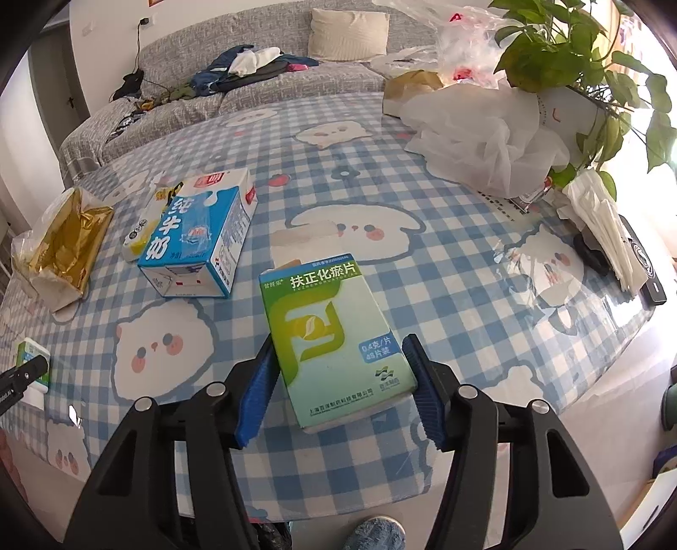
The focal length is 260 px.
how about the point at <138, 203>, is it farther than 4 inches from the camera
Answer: yes
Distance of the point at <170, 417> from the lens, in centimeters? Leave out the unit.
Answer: 6.2
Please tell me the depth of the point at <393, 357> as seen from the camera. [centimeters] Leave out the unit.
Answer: 9.9
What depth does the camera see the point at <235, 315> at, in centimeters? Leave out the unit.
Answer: 16.4
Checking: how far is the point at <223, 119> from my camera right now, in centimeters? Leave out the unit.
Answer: 40.7
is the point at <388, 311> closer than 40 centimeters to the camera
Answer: yes
